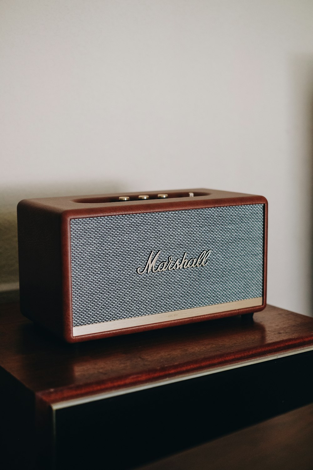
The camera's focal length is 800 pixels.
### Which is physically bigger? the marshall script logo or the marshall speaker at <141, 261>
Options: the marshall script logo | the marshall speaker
the marshall speaker

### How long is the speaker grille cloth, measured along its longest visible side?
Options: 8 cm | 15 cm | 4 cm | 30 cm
30 cm

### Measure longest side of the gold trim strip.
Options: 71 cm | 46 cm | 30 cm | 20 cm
30 cm

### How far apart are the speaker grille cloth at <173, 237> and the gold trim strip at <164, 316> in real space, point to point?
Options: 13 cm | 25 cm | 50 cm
13 cm

